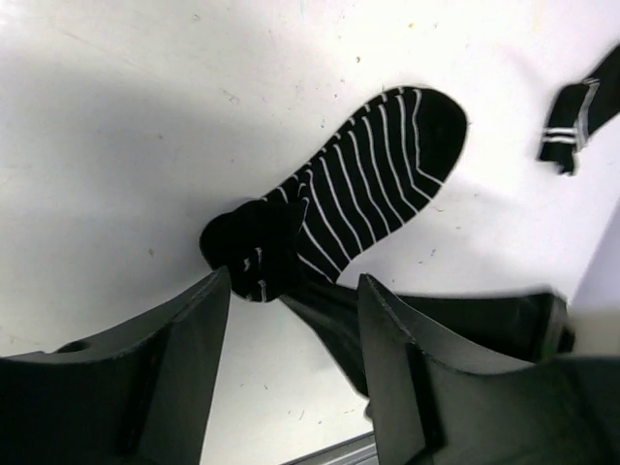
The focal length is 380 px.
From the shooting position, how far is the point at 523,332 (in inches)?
5.58

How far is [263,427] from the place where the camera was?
258mm

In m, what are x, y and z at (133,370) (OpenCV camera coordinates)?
(-0.032, 0.025, 0.069)

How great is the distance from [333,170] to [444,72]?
0.10 meters

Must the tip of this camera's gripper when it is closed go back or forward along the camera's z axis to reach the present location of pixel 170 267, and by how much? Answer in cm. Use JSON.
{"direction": "forward", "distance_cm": 2.8}

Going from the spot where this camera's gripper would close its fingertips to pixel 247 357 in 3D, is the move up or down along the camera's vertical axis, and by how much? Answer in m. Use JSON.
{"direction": "down", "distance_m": 0.056}

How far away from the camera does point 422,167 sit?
259 millimetres

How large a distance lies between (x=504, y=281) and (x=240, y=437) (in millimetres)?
323

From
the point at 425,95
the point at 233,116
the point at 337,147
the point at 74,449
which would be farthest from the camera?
the point at 425,95

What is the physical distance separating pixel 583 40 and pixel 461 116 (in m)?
0.18

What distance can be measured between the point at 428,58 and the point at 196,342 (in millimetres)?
213

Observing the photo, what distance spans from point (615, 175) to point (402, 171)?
0.46m

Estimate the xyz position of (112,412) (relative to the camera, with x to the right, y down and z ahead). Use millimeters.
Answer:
(-32, 29, 62)

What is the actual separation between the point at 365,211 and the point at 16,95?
0.18 meters

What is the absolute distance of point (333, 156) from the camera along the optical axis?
212mm

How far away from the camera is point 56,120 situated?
0.13 metres

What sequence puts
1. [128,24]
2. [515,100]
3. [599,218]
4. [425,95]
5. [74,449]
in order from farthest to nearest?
1. [599,218]
2. [515,100]
3. [425,95]
4. [128,24]
5. [74,449]

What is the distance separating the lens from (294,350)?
25.0cm

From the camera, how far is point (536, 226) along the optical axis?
0.42 meters

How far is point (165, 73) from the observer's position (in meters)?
0.15

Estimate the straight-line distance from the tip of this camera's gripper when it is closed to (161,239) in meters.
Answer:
0.07

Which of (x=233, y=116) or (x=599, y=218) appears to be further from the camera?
(x=599, y=218)

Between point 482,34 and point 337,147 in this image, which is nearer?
point 337,147

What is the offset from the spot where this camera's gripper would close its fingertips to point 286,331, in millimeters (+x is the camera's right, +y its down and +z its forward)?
(-8, 43, 90)

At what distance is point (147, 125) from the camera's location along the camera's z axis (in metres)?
0.15

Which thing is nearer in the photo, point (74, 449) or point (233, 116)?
point (74, 449)

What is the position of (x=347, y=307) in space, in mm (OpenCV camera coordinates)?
(19, 36, 189)
